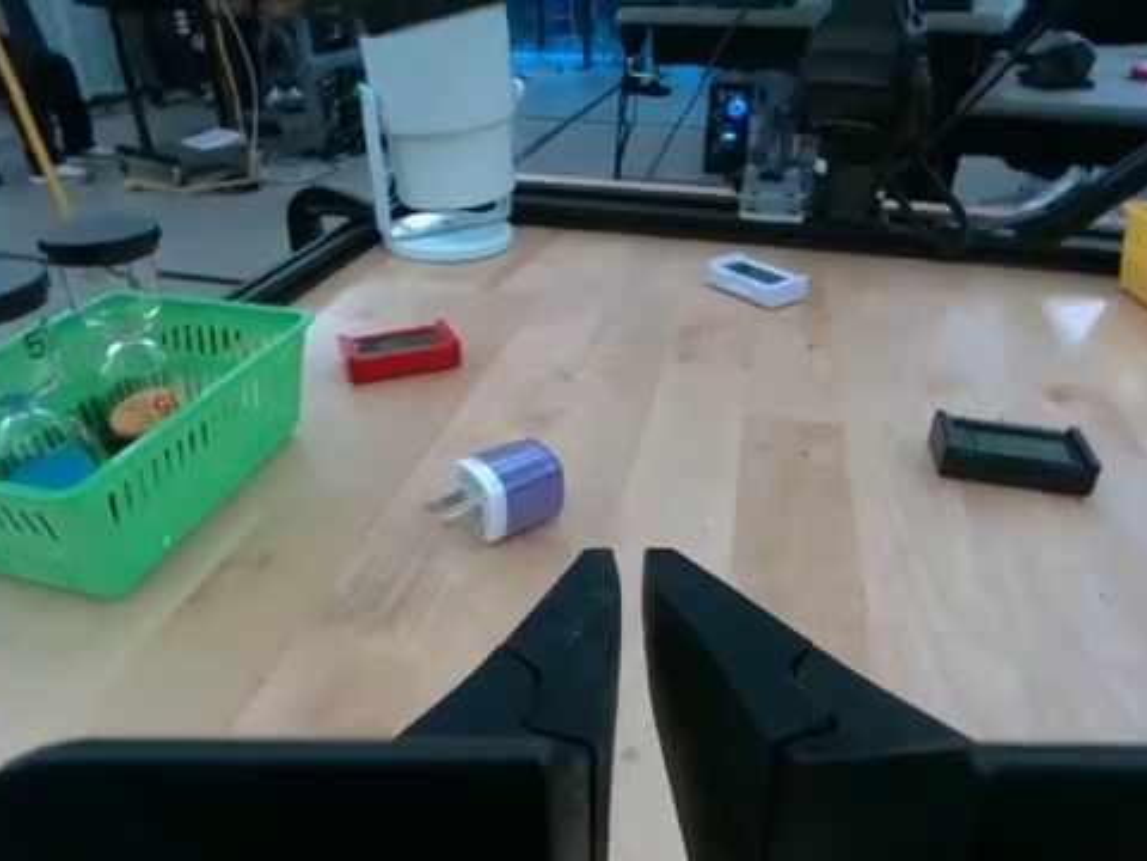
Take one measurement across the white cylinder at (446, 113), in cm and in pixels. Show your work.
Actual span: about 9.7 cm
Endpoints: (382, 130), (514, 97)
Span in pixels = sqrt((514 - 382)^2 + (130 - 97)^2) = 136 px
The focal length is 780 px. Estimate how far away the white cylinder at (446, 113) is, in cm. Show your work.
Distance = focal length * actual span / span in pixels = 780 * 9.7 / 136 = 55.6 cm
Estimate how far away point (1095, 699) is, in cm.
24.0
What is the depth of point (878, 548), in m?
0.301
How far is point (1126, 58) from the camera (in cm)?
104.5
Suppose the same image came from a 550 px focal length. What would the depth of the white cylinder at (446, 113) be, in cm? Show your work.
Distance = focal length * actual span / span in pixels = 550 * 9.7 / 136 = 39.2 cm
